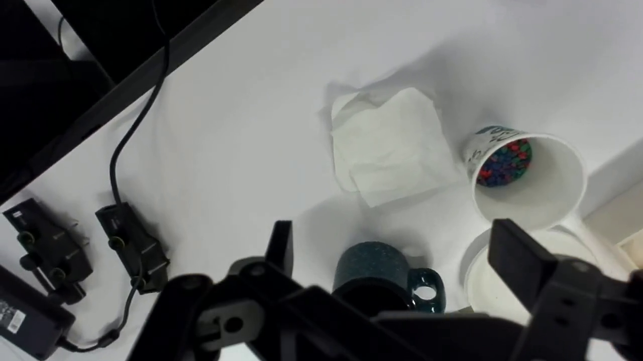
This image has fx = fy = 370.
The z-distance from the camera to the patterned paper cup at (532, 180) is 38.3 cm.
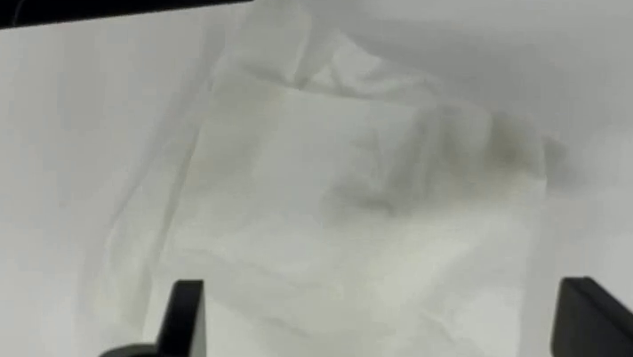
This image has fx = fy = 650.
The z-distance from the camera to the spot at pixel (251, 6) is 22.3 cm.
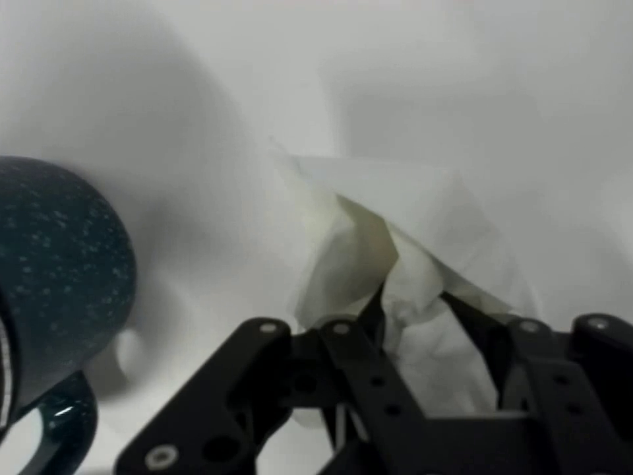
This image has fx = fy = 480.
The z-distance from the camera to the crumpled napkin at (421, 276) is 15.8 cm.
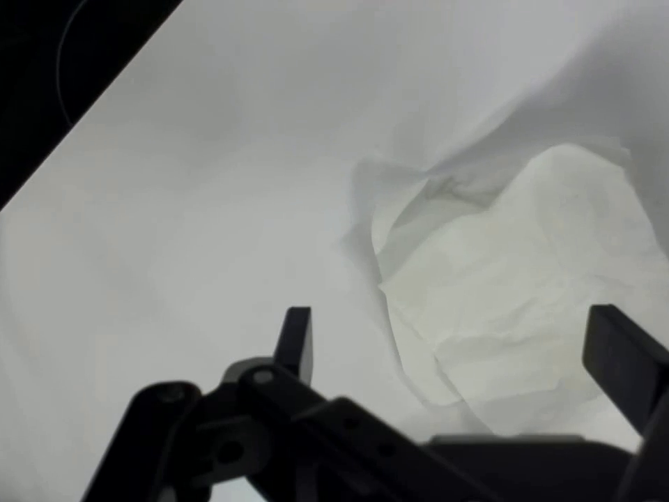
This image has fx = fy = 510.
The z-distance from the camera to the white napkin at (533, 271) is 24.2 cm.
